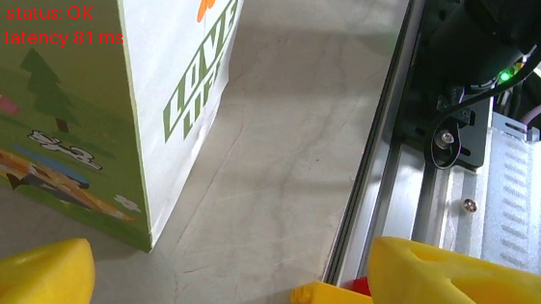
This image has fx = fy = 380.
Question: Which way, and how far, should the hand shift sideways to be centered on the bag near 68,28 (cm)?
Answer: left by 3.5 cm

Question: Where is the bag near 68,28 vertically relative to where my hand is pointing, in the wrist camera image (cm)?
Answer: up by 5.4 cm

